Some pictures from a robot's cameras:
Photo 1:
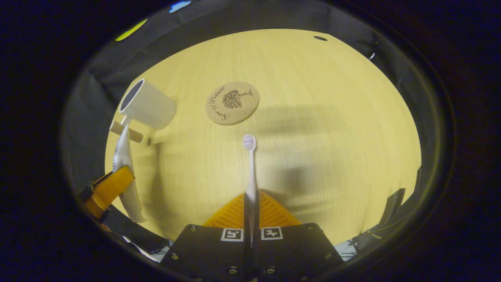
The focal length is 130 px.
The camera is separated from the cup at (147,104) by 0.15 meters.
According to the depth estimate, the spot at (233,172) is 0.18 meters from the camera.
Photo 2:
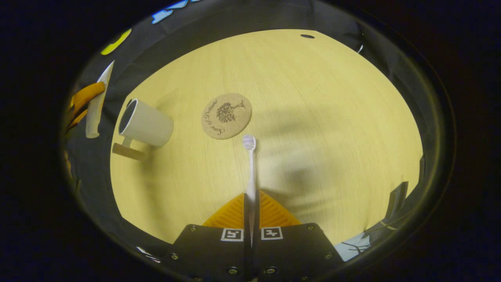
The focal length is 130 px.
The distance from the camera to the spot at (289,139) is 0.18 meters.
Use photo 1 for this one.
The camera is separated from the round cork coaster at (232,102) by 0.20 meters.
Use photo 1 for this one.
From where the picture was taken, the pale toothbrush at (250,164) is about 0.17 meters away.
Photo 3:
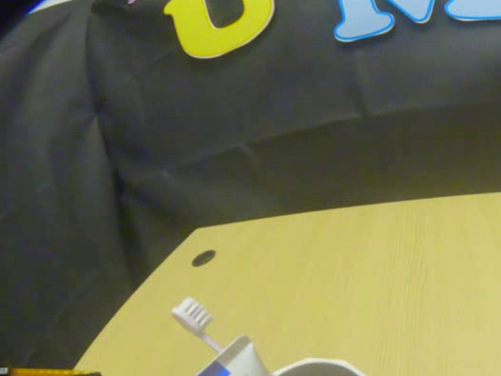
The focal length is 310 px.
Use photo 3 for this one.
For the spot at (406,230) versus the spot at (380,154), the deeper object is the spot at (380,154).
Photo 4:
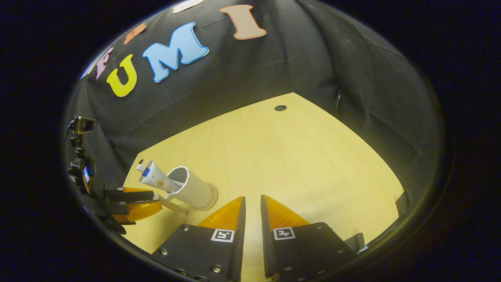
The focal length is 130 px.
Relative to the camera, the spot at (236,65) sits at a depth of 0.42 meters.
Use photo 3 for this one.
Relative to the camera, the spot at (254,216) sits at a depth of 0.77 meters.
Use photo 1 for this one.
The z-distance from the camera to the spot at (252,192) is 0.15 meters.
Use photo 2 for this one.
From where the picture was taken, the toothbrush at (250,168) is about 0.17 meters away.
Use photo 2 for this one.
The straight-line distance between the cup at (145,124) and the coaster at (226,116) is 0.15 meters.
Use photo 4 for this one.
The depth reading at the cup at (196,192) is 0.22 meters.
